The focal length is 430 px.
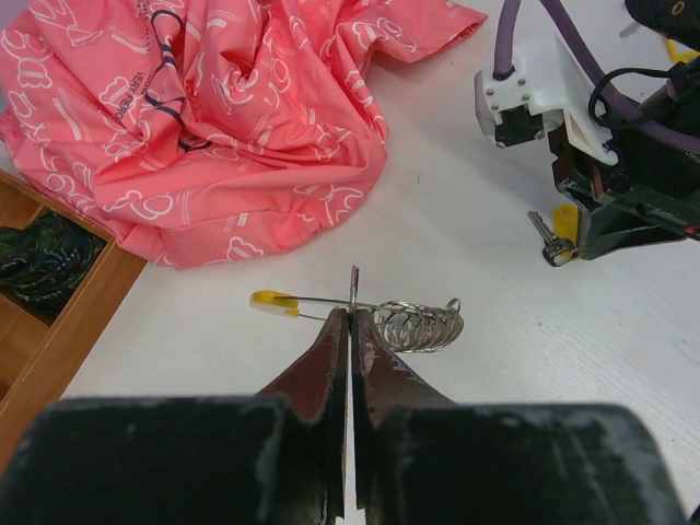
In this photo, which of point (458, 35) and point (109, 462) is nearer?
point (109, 462)

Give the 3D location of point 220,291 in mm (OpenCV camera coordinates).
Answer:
(-121, 26, 378)

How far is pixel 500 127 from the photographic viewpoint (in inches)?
8.69

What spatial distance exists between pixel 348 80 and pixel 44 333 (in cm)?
35.4

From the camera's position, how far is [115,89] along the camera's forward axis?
406 millimetres

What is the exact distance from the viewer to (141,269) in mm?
395

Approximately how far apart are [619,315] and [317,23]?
35.7 centimetres

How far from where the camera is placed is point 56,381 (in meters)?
0.360

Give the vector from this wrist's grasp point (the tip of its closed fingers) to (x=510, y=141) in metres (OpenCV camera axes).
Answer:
(0.084, -0.083, 0.077)

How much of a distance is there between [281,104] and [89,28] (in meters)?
0.240

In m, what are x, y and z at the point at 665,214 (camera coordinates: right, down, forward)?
(0.175, -0.026, 0.239)

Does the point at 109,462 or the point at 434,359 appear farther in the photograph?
the point at 434,359

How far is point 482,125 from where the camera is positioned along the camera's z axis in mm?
223

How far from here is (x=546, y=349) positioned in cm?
32.7

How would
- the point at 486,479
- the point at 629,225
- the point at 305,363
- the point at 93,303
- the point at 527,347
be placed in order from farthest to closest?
the point at 93,303, the point at 527,347, the point at 629,225, the point at 305,363, the point at 486,479

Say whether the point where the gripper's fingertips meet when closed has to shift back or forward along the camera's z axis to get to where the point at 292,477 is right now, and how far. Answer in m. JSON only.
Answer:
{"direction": "back", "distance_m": 0.109}

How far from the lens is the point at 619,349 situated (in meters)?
0.319

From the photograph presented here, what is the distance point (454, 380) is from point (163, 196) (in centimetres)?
26.5

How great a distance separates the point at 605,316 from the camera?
0.327m

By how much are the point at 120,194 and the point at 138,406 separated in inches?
14.42

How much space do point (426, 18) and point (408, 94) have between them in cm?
6.6

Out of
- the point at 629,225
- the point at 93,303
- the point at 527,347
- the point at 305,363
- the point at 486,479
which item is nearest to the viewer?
the point at 486,479

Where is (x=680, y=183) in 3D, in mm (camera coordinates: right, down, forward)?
(172, -42, 223)

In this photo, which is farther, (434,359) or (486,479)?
(434,359)

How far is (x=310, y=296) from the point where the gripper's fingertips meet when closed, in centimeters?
21.9

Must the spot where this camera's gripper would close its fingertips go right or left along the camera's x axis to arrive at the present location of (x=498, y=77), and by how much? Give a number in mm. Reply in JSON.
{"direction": "right", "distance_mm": 72}

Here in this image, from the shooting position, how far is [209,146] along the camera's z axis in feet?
1.323
